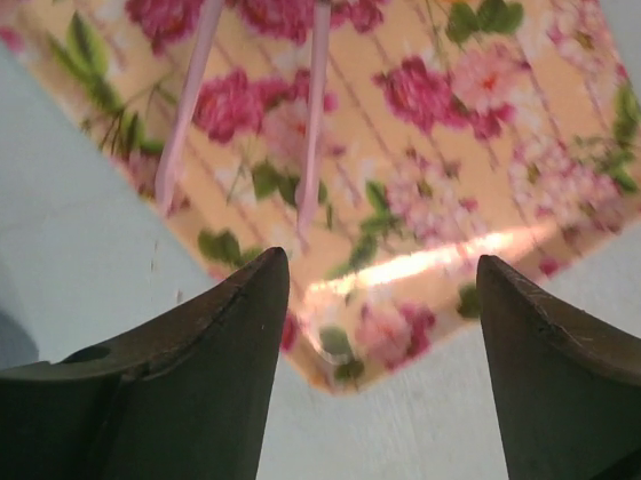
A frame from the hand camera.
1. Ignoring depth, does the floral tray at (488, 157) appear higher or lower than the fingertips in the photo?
Higher
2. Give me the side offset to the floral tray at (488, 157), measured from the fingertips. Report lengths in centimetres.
Right 5 cm
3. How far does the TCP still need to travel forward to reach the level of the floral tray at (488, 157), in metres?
0.09 m
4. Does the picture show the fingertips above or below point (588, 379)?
Above
